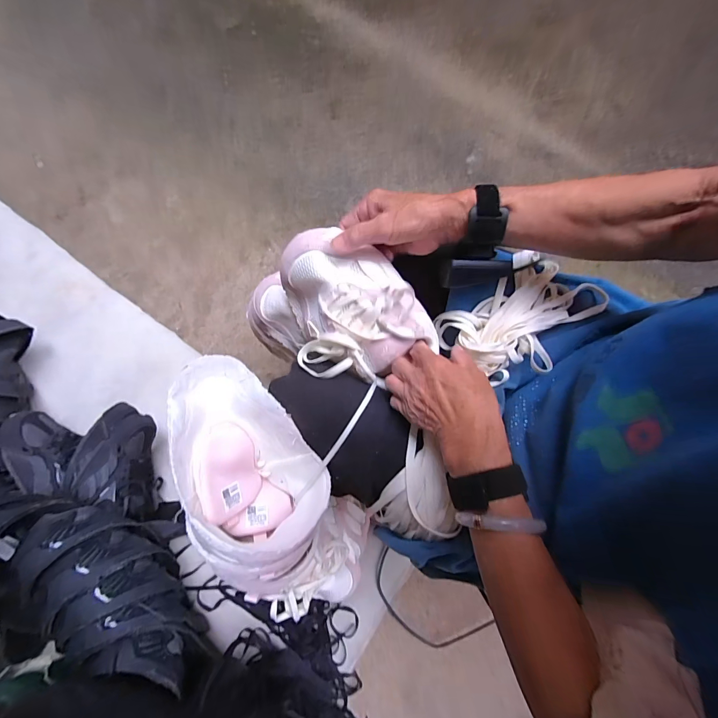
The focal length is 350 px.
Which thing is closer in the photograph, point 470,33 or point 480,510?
point 480,510

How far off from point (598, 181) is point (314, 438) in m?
0.365

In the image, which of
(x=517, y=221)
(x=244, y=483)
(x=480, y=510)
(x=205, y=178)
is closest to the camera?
(x=480, y=510)

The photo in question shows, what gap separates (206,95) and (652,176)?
4.197 feet

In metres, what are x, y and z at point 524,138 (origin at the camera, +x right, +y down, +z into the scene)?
(0.498, -0.663, 1.054)

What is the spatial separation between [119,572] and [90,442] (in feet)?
0.899

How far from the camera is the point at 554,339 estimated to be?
1.308ft

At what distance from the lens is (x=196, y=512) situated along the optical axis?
0.359 metres

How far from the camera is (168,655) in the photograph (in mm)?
490

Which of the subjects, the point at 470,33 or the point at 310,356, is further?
the point at 470,33

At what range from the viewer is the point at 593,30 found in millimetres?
1259

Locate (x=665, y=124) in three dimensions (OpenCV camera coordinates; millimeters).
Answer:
(952, -730, 1088)

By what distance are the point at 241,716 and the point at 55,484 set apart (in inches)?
18.71

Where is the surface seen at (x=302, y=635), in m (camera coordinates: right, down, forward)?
(-0.103, 0.502, 0.635)

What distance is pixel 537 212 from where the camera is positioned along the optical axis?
31.8 cm

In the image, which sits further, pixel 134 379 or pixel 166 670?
pixel 134 379

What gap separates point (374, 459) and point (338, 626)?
1.598 feet

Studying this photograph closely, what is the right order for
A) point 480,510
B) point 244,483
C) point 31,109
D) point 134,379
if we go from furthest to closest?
point 31,109
point 134,379
point 244,483
point 480,510

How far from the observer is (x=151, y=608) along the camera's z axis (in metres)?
0.502

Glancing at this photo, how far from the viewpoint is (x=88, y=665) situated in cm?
45.3

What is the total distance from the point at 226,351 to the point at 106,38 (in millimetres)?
1188

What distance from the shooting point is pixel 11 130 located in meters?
1.177

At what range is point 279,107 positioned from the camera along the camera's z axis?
1.081m
